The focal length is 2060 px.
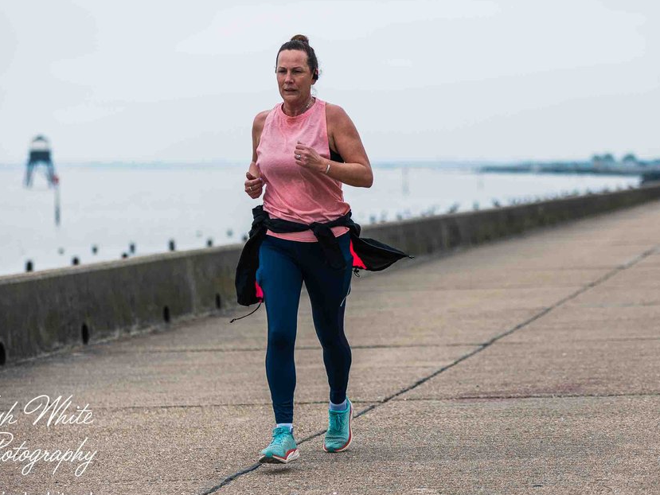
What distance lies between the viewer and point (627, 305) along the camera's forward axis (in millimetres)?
19513

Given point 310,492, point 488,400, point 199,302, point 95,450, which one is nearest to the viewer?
point 310,492

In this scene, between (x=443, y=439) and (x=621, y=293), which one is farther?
(x=621, y=293)

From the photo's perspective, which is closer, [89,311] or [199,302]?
[89,311]

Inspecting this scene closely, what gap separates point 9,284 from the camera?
50.4ft

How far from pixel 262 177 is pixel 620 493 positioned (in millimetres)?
2397

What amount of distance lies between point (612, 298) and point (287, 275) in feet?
38.2

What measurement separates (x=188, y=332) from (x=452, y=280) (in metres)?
7.48

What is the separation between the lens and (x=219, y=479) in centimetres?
893

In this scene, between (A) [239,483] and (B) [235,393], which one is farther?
(B) [235,393]

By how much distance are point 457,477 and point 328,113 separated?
183 centimetres

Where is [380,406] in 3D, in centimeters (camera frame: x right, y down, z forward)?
(29, 91, 1183)

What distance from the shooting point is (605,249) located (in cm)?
3225

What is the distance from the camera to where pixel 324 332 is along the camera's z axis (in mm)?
9636

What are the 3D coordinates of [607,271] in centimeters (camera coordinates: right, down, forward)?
(346, 30, 2560)

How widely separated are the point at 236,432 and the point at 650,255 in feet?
63.1

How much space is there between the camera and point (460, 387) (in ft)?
41.4

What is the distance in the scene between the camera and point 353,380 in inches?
533

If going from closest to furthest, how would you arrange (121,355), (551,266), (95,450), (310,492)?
(310,492) < (95,450) < (121,355) < (551,266)

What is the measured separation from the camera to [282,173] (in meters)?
9.36

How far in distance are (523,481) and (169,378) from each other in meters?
5.80

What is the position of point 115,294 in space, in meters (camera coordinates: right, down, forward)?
(-1.85, 0.41, 17.76)

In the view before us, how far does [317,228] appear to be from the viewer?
930 centimetres
